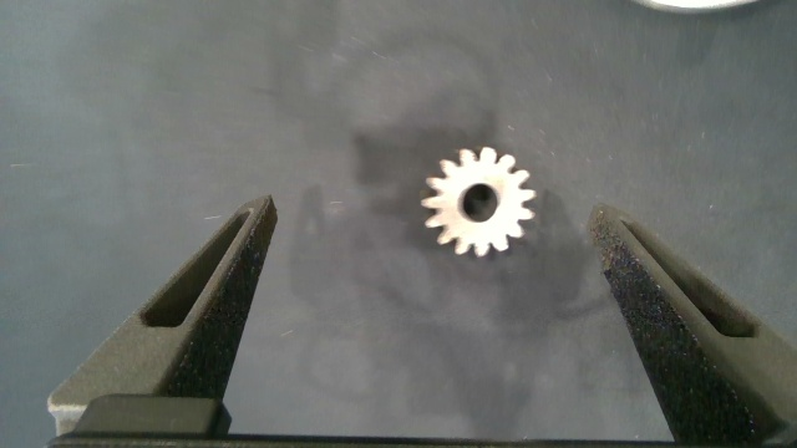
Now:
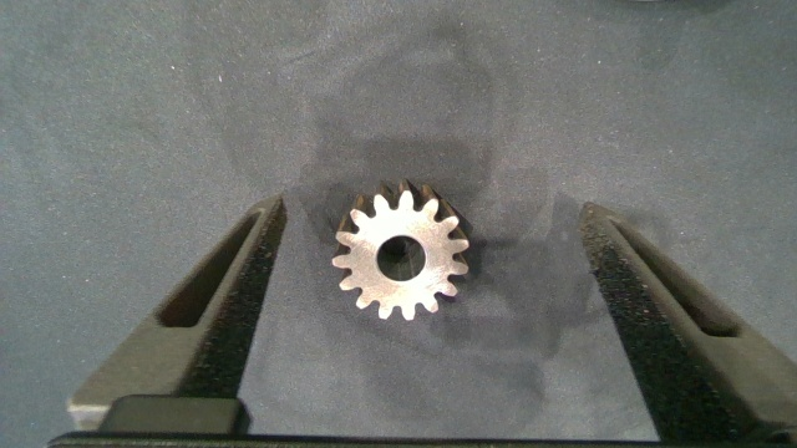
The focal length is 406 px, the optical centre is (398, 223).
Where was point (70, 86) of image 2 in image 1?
[222, 58]
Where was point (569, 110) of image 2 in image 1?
[618, 95]
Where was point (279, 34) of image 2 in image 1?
[388, 23]
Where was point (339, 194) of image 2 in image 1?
[423, 156]
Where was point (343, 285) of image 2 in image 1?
[429, 222]
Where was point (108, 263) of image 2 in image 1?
[231, 202]
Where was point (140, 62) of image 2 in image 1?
[278, 41]
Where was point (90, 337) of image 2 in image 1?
hidden
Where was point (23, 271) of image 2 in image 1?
[164, 205]
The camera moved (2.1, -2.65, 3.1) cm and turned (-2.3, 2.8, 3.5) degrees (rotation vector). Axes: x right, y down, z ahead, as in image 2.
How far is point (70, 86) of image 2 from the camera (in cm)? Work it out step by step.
Same point in image 1: (222, 58)
Lens distortion: small
Corrected for the turn = (222, 58) rotated by (2.3, -2.8, -3.5) degrees = (184, 47)
Shift in x = 184 - 70 = 114 px
Pixels from centre = 184 - 398 = -214 px
Depth = (focal length * move right - pixels from centre * move ahead) / shift = (406 * 2.1 - (-214) * 3.1) / 114 = (852.6 - (-663.4)) / 114 = 1516 / 114 = 13.3 cm
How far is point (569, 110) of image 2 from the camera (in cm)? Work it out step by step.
Same point in image 1: (618, 95)
Lens distortion: small
Corrected for the turn = (618, 95) rotated by (2.3, -2.8, -3.5) degrees = (587, 68)
Shift in y = 68 - 110 = -42 px
Pixels from centre = 68 - 223 = -155 px
Depth = (focal length * move down - pixels from centre * move ahead) / shift = (406 * (-2.65) - (-155) * 3.1) / (-42) = (-1075.9 - (-480.5)) / (-42) = -595.4 / (-42) = 14.2 cm
